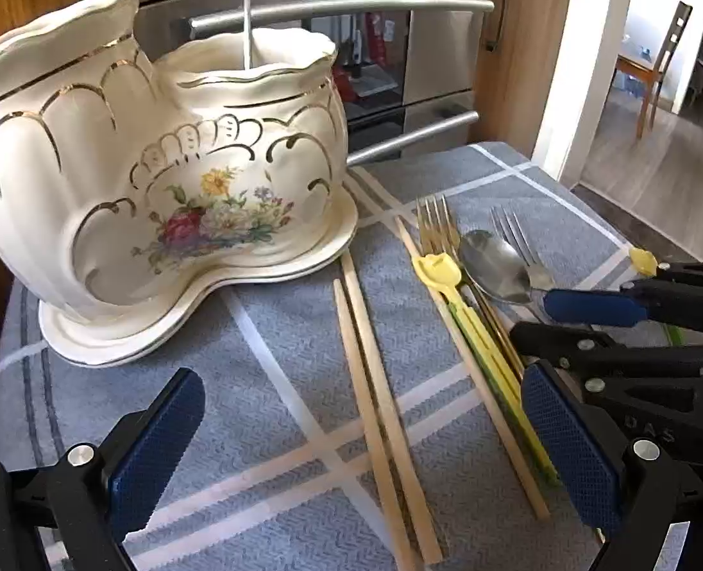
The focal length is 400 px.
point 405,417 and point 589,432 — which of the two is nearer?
point 589,432

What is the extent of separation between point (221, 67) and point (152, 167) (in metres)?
0.079

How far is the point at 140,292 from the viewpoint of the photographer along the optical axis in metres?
0.147

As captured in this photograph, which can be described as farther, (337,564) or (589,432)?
(337,564)

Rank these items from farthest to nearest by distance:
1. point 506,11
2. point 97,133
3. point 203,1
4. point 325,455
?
point 506,11 > point 203,1 > point 325,455 > point 97,133

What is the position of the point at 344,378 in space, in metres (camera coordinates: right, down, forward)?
(-0.003, 0.042, 0.175)

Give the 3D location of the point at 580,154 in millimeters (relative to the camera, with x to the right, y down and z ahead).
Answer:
(746, -415, 1079)

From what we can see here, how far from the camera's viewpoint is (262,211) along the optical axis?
15.5 cm

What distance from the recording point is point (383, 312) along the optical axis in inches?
7.94

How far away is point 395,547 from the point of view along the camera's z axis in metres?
0.123

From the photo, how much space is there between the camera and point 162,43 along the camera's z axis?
11.62 inches

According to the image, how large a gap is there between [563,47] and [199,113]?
3.553 ft

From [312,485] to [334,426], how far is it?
0.028 meters

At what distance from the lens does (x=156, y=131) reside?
11.8 centimetres

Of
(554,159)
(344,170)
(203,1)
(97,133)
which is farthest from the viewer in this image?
(554,159)

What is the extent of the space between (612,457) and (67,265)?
6.46 inches

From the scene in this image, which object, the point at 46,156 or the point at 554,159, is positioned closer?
the point at 46,156

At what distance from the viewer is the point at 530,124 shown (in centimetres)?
94.2

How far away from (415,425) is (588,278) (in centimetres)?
15.0

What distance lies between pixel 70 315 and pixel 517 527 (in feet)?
0.679

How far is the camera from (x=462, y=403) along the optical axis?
0.167m

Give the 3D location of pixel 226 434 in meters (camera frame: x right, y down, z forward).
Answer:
(-0.053, 0.063, 0.153)

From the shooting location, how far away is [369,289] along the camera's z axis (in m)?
0.211
